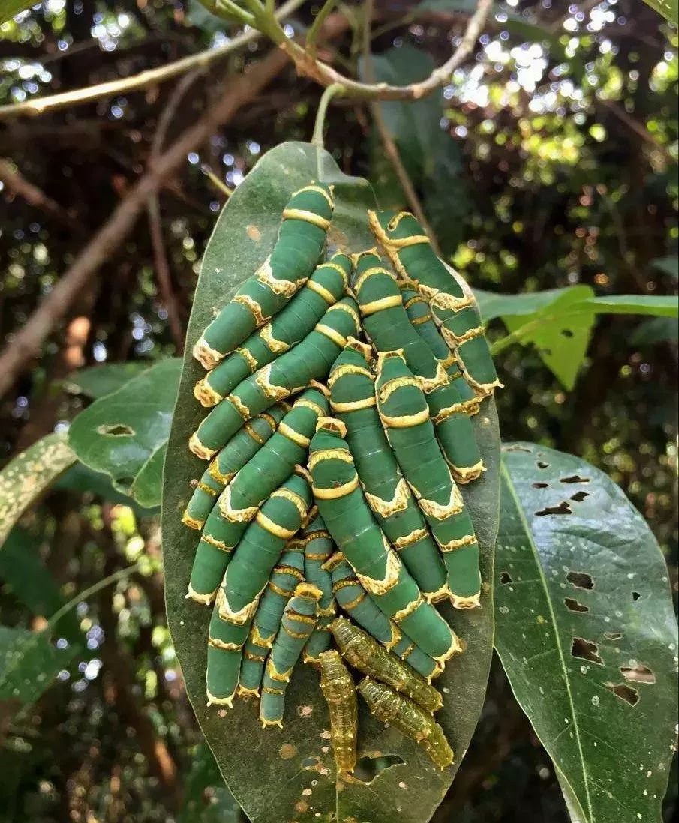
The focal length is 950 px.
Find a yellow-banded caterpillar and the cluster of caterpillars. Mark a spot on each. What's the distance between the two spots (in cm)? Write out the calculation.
Yellow-banded caterpillar: pixel (271, 275), depth: about 15.7 cm
Cluster of caterpillars: pixel (340, 475), depth: about 14.9 cm
Gap across the image: about 3.4 cm
Depth gap = 15.7 - 14.9 = 0.8 cm
Straight-line distance = sqrt(gap across the image^2 + depth gap^2) = sqrt(3.4^2 + 0.8^2) = 3.5 cm
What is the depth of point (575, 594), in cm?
17.8
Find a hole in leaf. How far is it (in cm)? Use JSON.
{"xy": [374, 767], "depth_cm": 16.4}
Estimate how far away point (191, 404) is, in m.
0.154
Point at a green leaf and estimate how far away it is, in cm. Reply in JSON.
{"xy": [131, 431], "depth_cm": 19.4}
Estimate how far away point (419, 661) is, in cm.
15.2
